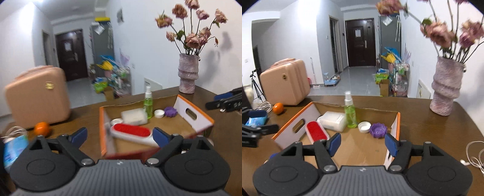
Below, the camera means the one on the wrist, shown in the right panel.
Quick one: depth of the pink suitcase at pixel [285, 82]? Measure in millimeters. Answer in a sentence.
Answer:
The camera sees the pink suitcase at pixel [285, 82] at a depth of 445 mm.
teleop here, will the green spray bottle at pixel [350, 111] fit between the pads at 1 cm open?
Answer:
no
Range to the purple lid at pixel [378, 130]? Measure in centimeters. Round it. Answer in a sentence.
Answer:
Along the camera's viewing axis, the purple lid at pixel [378, 130] is 34 cm out.
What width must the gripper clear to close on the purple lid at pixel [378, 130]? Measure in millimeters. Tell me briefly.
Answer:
The purple lid at pixel [378, 130] measures 54 mm across.
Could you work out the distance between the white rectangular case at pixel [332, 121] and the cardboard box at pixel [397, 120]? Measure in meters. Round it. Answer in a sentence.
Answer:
Taking depth into account, the white rectangular case at pixel [332, 121] and the cardboard box at pixel [397, 120] are 0.20 m apart.
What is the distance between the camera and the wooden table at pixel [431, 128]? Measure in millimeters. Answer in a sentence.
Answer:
The depth of the wooden table at pixel [431, 128] is 348 mm.
